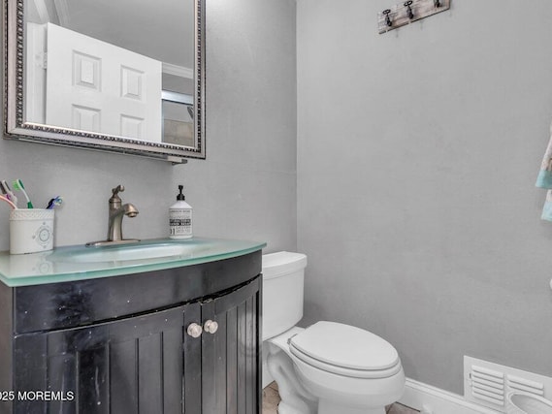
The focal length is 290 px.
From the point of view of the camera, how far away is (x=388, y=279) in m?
1.56

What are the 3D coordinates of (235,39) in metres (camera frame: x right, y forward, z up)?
(-0.22, 1.60, 0.91)

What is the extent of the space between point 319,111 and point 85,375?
1.71m

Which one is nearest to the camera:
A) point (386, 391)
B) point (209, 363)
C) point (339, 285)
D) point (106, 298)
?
point (106, 298)

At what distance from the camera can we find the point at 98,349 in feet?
2.05

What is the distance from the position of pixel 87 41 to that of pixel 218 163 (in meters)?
0.68

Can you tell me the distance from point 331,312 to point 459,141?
1183 millimetres

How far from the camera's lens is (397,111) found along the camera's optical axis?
1.54 metres

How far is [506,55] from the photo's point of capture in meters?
1.22

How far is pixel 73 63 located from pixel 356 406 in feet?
5.25

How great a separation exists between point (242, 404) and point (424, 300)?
3.31 ft

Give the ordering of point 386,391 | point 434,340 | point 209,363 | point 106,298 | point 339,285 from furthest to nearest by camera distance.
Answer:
point 339,285 → point 434,340 → point 386,391 → point 209,363 → point 106,298

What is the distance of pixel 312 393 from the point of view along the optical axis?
120 cm

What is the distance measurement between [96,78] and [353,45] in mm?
1365

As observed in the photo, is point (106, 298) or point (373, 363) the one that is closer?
point (106, 298)

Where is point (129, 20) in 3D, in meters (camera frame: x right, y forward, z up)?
(-0.57, 1.18, 0.73)

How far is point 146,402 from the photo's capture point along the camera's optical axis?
684 millimetres

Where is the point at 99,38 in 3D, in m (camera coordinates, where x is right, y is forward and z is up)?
(-0.64, 1.09, 0.61)

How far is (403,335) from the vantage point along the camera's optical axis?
1515 mm

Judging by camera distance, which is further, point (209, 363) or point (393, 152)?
point (393, 152)

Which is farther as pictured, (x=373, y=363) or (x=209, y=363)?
(x=373, y=363)

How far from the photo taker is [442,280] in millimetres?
1390

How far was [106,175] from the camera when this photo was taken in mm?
1130
